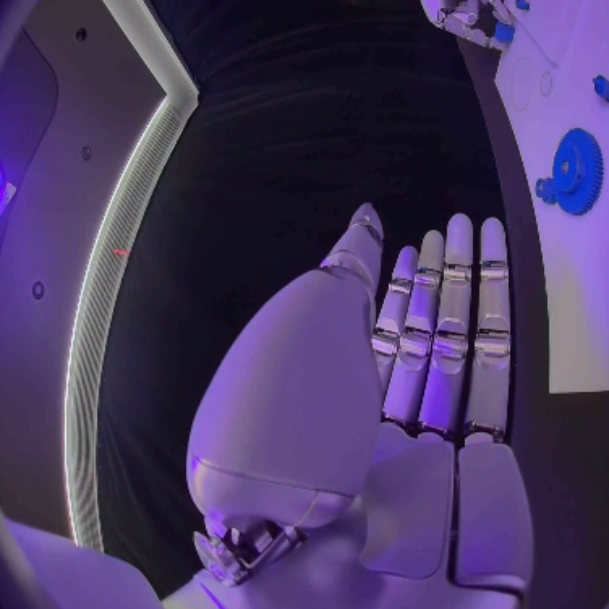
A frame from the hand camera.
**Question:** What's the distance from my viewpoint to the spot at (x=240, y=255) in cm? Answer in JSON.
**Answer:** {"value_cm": 77.7}

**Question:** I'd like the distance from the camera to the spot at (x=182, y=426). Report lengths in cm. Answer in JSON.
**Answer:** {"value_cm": 75.7}

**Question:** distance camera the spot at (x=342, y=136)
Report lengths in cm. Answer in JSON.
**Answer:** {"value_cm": 71.9}

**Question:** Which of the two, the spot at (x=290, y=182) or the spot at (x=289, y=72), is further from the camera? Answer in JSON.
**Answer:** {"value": "spot at (x=289, y=72)"}

